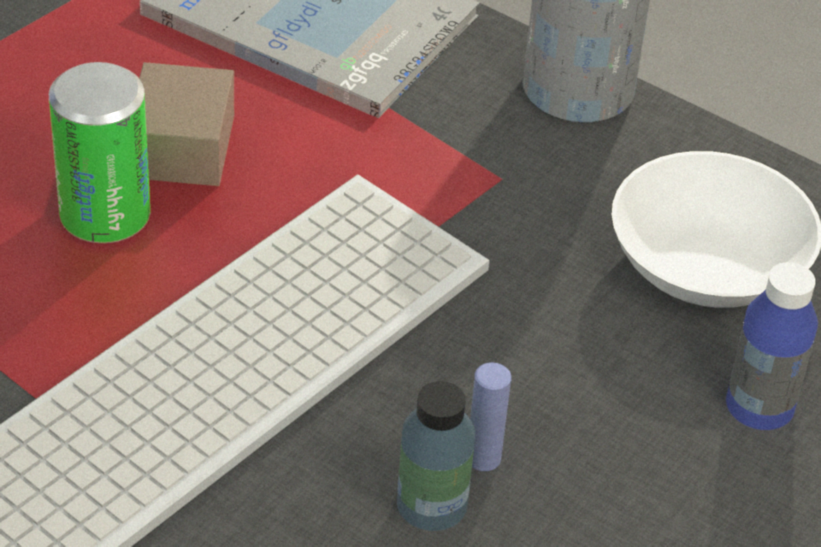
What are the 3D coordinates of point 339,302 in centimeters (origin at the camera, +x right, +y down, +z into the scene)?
(-5.0, 2.1, 148.0)

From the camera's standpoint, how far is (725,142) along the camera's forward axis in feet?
5.42

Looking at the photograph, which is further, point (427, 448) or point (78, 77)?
point (78, 77)

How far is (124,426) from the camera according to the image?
1.39 metres

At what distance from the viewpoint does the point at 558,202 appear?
1.59 metres

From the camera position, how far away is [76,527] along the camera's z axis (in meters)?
1.33

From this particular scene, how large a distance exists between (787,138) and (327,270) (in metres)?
1.53

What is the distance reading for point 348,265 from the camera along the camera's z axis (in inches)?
59.44

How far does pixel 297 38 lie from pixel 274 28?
21 millimetres

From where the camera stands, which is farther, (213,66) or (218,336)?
(213,66)

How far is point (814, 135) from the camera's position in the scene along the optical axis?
9.578ft

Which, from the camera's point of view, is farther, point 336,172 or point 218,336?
point 336,172

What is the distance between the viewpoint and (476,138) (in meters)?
1.64

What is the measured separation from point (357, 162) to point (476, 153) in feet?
0.31

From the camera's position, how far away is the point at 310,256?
1512mm

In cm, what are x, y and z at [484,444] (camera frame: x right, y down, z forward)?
(4.8, 11.2, 138.1)

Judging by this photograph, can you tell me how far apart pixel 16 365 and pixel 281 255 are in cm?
20.4
